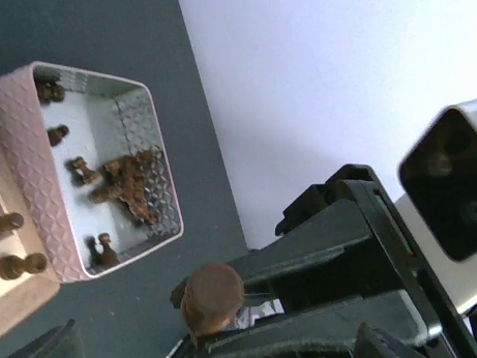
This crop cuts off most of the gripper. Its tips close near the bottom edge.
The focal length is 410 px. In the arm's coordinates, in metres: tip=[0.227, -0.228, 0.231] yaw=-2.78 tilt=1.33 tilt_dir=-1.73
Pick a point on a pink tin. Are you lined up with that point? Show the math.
Pink tin: at (20, 155)
Going straight down, the gripper lands: left of the picture
Offset right in the picture ≈ 0.057 m
Offset up in the picture ≈ 0.172 m
Picture right, in the arm's axes = (cos(yaw), sin(yaw)) = (cos(-2.78), sin(-2.78)) = (-0.935, -0.354)
Picture up, in the arm's axes = (-sin(yaw), cos(yaw)) = (0.354, -0.935)
Move = offset right × picture right + offset up × picture up = 0.057 × (-0.935, -0.354) + 0.172 × (0.354, -0.935) = (0.008, -0.181) m
Goal = tip + move = (0.227, -0.228) + (0.008, -0.181) = (0.235, -0.409) m
Distance to move = √(0.008² + (-0.181)²) = 0.181 m
Lined up (within 0.02 m)? 0.181 ≥ 0.02, so no
